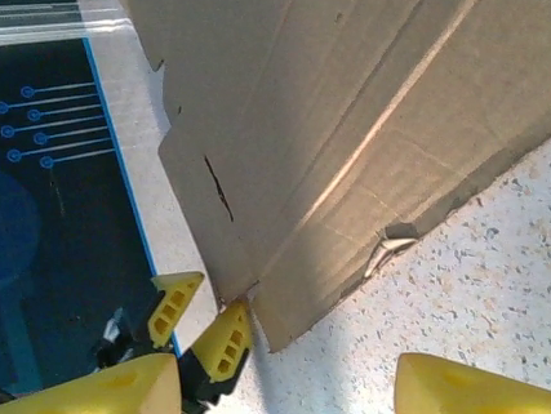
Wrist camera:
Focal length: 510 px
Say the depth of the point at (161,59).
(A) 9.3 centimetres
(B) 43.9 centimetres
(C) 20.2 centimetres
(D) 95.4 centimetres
(B)
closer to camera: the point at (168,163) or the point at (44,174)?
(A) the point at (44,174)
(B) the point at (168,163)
(B)
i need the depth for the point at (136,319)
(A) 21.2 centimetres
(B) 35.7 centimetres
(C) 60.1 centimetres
(B)
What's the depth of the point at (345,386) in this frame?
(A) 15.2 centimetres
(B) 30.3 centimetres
(B)
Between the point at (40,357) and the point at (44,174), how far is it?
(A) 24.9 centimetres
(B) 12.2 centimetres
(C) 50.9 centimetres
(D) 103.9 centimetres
(A)
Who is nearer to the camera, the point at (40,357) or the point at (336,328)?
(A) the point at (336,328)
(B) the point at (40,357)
(A)
